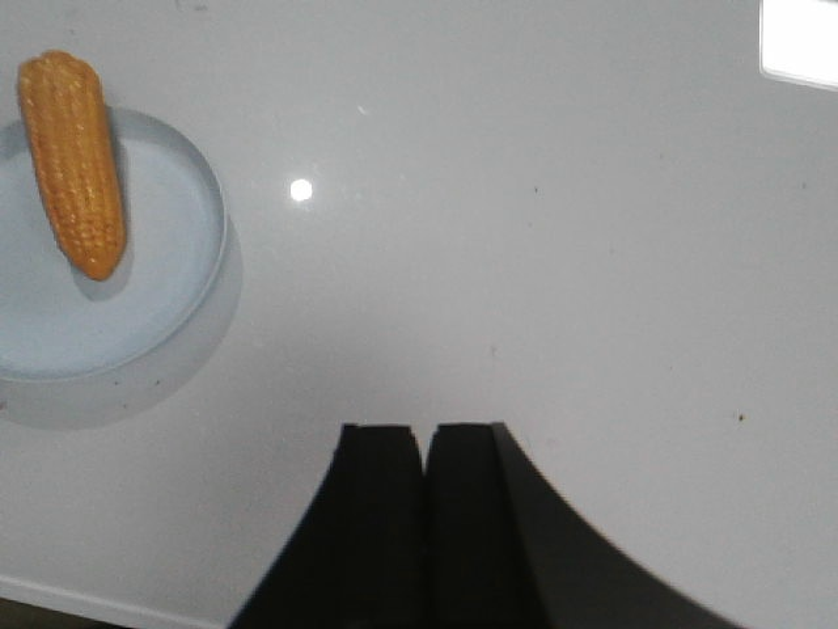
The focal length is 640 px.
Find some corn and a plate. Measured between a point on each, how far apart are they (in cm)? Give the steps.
Corn: at (73, 160), depth ≈ 37.8 cm
Plate: at (157, 270), depth ≈ 40.5 cm
Gap across the image ≈ 7.3 cm
Depth gap = 40.5 - 37.8 = 2.7 cm
Distance = √(gap across the image² + depth gap²) = √(7.3² + 2.7²) = 7.8 cm
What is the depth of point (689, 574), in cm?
35.1
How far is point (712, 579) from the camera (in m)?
0.350
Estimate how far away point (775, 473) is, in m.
0.373
